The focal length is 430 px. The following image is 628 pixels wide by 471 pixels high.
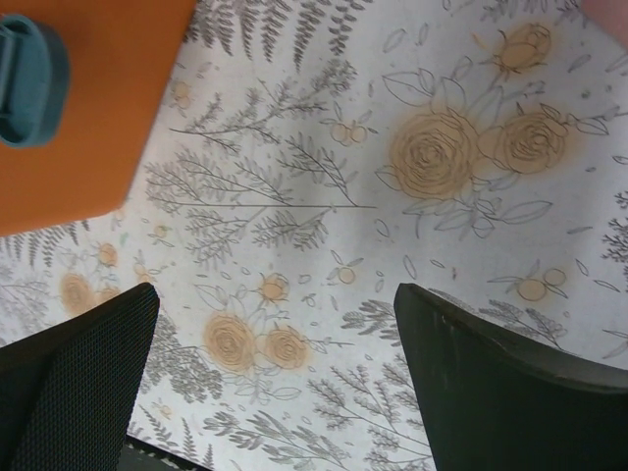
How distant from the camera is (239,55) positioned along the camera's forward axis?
0.236 m

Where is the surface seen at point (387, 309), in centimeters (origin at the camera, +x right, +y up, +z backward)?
(3.9, -4.0, -23.3)

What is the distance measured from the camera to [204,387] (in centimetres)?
29.4

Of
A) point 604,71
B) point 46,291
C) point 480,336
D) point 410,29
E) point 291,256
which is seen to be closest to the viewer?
point 480,336

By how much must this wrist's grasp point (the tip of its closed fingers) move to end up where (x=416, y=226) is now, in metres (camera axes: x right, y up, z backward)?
(0.064, 0.025, -0.070)

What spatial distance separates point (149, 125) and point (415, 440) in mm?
247

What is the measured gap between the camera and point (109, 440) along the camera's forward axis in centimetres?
10.4

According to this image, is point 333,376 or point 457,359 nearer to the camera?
point 457,359

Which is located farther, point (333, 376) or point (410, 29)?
point (333, 376)

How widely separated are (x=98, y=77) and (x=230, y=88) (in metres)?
0.071

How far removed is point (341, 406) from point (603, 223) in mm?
165

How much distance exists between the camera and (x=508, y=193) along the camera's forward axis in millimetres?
201

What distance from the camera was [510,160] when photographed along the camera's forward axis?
198 millimetres

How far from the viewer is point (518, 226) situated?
0.202 meters

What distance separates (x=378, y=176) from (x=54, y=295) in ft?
0.953

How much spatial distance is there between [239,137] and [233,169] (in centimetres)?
1.9

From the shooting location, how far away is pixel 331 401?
25.7cm

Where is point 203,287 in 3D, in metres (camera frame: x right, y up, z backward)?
(-0.074, -0.034, -0.277)

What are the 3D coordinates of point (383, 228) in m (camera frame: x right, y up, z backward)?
(0.035, 0.004, -0.225)

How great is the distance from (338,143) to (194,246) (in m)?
0.117

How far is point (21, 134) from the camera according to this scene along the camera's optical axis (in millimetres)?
160

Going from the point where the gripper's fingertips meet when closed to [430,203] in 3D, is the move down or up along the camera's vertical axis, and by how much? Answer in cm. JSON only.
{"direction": "up", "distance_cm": 3.6}

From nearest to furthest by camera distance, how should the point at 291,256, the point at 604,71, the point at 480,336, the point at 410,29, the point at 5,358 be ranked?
the point at 5,358
the point at 480,336
the point at 604,71
the point at 410,29
the point at 291,256

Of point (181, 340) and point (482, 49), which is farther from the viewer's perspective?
point (181, 340)

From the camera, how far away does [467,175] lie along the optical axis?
0.674 ft

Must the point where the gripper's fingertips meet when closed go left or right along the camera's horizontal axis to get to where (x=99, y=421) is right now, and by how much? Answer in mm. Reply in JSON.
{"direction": "left", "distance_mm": 38}

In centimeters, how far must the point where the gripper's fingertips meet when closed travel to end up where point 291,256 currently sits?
10.0
